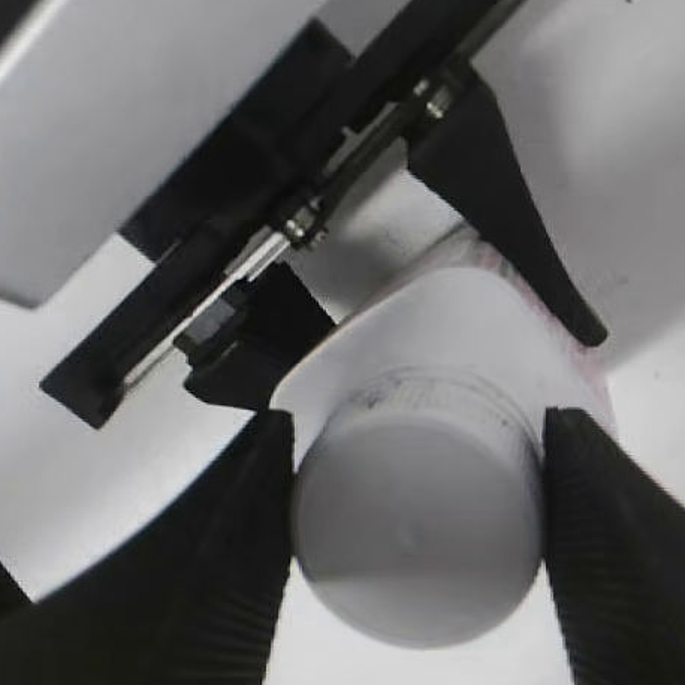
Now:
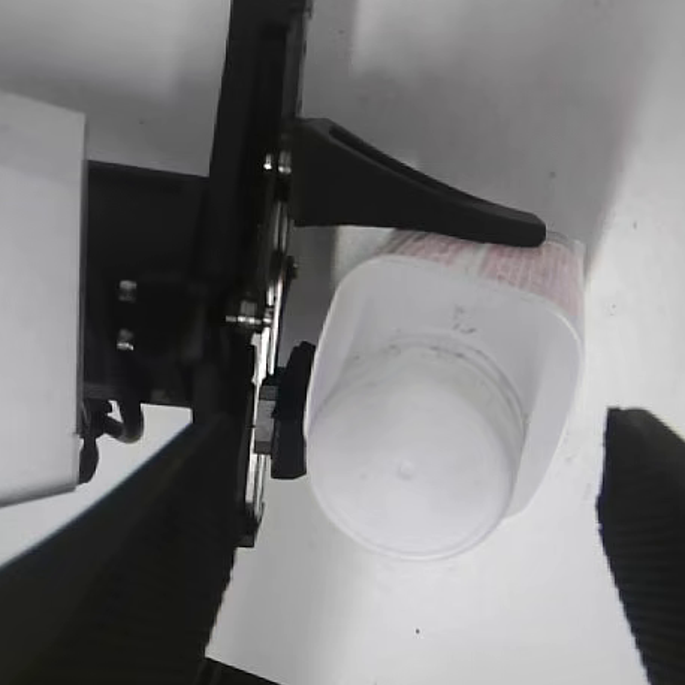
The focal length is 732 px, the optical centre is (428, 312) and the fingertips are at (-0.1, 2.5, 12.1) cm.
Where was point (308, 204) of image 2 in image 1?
[435, 162]
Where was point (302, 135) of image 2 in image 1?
[473, 91]
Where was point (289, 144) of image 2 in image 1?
[453, 88]
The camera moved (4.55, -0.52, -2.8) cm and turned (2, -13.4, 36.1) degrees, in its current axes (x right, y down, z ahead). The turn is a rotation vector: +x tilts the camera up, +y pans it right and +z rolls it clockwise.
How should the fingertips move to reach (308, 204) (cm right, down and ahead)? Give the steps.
Same point in image 1: (435, 162)
Lens distortion: small
Without the rotation = (435, 162) rotated by (-2, 13.4, -36.1) degrees = (514, 157)
Parallax in x = 514 - 308 = 206 px
Pixels from centre = 514 - 428 = 86 px
Depth = (focal length * move right - pixels from centre * move ahead) / parallax = (732 * 4.55 - 86 * (-2.8)) / 206 = (3330.6 - (-240.8)) / 206 = 3571.4 / 206 = 17.3 cm
Right of the camera = (x - centre x) * depth / focal length = (308 - 428) * 17.3 / 732 = -2.8 cm
Down from the camera = (y - centre y) * depth / focal length = (204 - 312) * 17.3 / 732 = -2.6 cm
Offset = (right, down, depth) - fingertips = (-2.8, -2.6, 17.3) - (-0.1, 2.5, 12.1) = (-2.7, -5.1, 5.2) cm
Between the fingers? no
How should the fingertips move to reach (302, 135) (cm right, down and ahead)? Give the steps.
Same point in image 1: (473, 91)
Lens distortion: small
Without the rotation = (473, 91) rotated by (-2, 13.4, -36.1) degrees = (502, 77)
Parallax in x = 502 - 302 = 200 px
Pixels from centre = 502 - 428 = 74 px
Depth = (focal length * move right - pixels from centre * move ahead) / parallax = (732 * 4.55 - 74 * (-2.8)) / 200 = (3330.6 - (-207.2)) / 200 = 3537.8 / 200 = 17.7 cm
Right of the camera = (x - centre x) * depth / focal length = (302 - 428) * 17.7 / 732 = -3.0 cm
Down from the camera = (y - centre y) * depth / focal length = (135 - 312) * 17.7 / 732 = -4.3 cm
Offset = (right, down, depth) - fingertips = (-3.0, -4.3, 17.7) - (-0.1, 2.5, 12.1) = (-2.9, -6.8, 5.6) cm
Between the fingers? no
